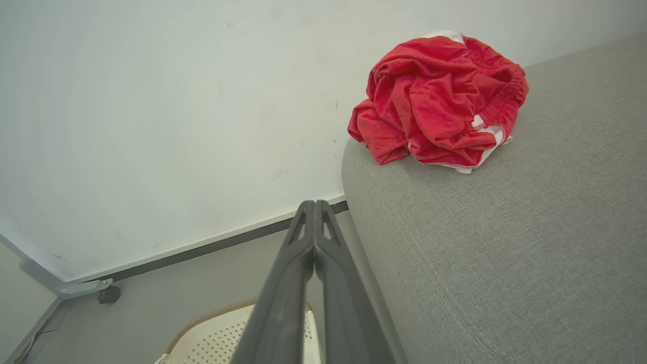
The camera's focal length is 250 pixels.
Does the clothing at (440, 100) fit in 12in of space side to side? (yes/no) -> Yes
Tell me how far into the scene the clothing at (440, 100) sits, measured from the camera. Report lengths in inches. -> 10.6in
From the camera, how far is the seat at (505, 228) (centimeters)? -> 22.9cm
